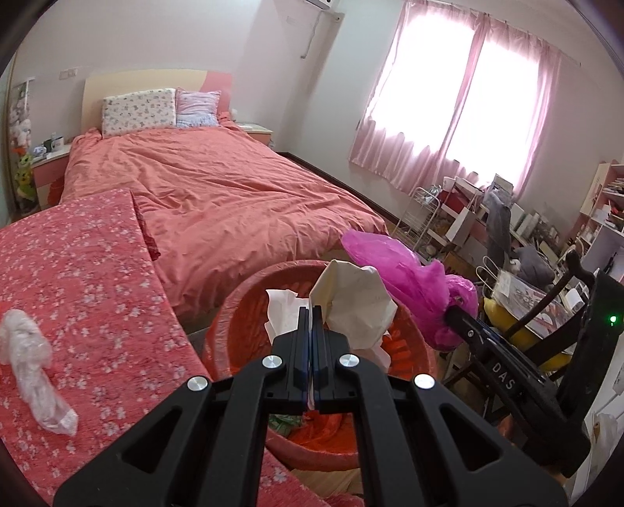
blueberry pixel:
Blueberry not found
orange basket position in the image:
x=230, y=312
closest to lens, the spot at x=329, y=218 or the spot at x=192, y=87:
The spot at x=329, y=218
